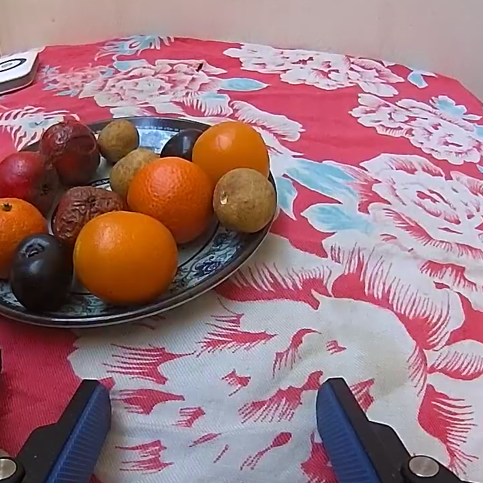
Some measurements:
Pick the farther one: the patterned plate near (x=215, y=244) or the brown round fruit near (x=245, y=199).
the patterned plate
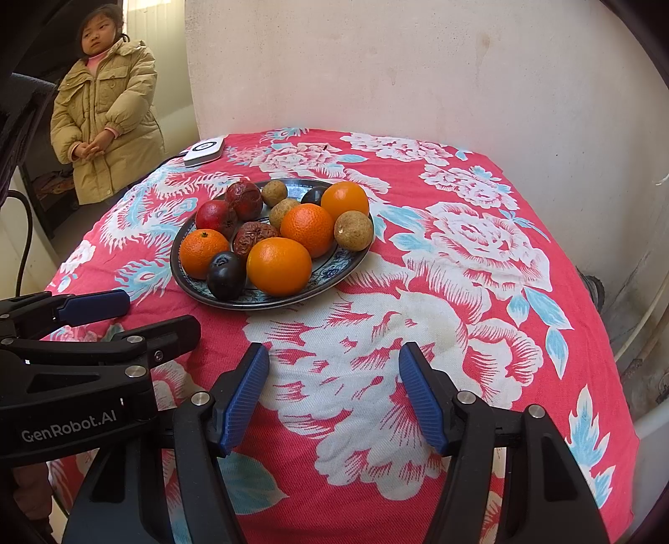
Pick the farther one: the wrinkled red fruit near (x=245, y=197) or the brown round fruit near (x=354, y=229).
the wrinkled red fruit
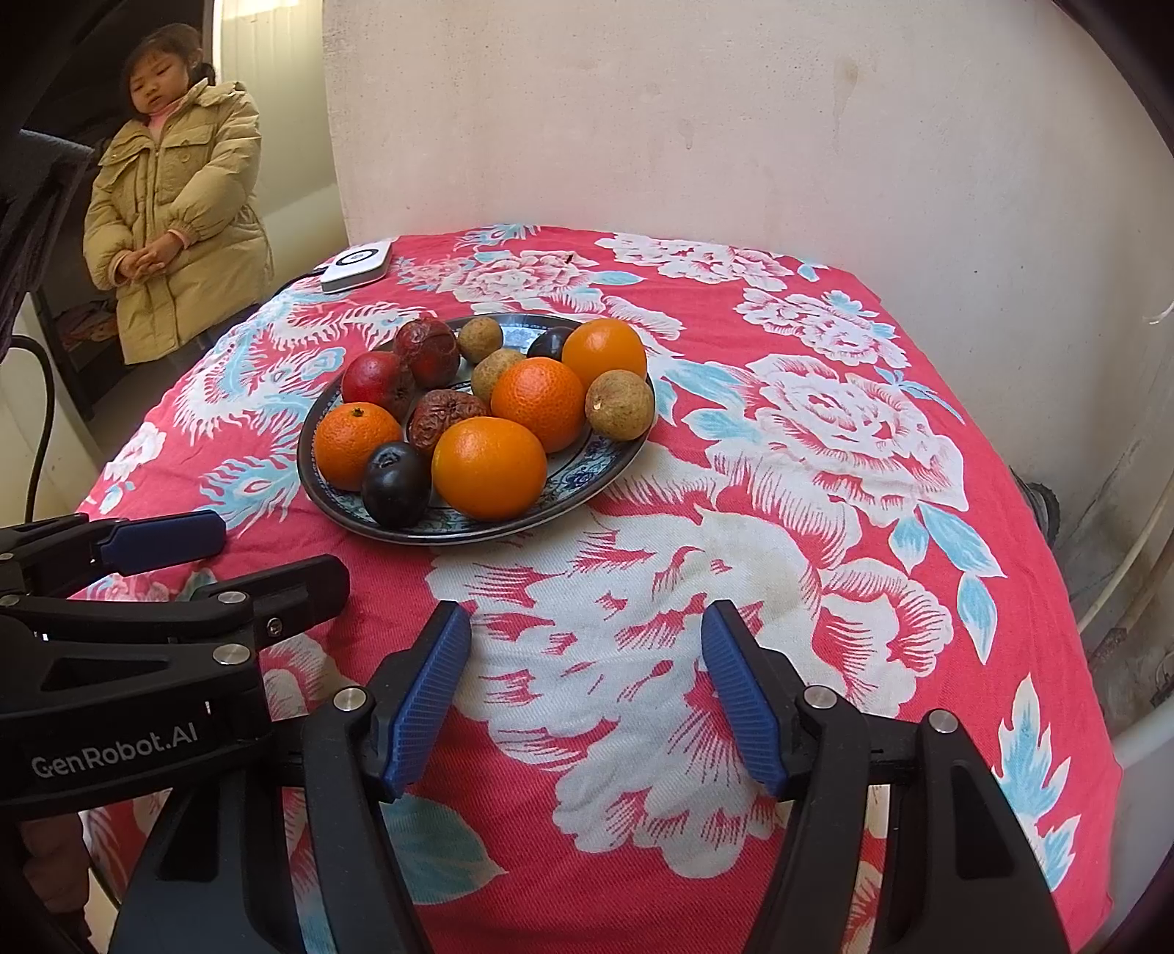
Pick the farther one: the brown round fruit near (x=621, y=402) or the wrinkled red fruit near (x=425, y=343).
the wrinkled red fruit
